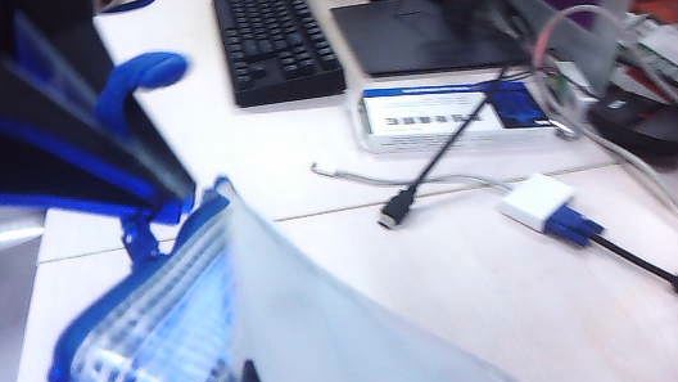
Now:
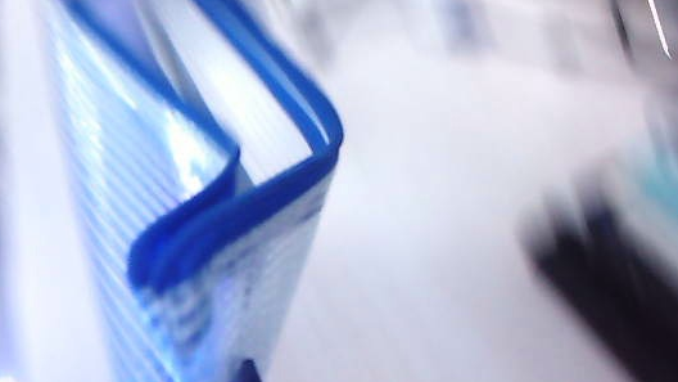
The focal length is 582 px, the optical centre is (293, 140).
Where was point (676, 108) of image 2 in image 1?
out of view
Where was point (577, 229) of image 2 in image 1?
out of view
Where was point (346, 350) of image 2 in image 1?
out of view
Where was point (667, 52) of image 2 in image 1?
out of view
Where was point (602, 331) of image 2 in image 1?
out of view
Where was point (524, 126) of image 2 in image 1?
out of view
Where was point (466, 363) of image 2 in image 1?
out of view
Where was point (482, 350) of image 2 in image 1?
out of view
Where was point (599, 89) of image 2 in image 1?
out of view
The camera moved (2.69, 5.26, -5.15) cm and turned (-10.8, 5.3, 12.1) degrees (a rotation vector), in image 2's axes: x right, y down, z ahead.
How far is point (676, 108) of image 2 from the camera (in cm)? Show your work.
In image 1: out of view, so can't triangulate
Depth by eye ≈ 45.8 cm
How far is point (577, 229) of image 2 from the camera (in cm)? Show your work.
In image 1: out of view, so can't triangulate
Depth by eye ≈ 34.3 cm
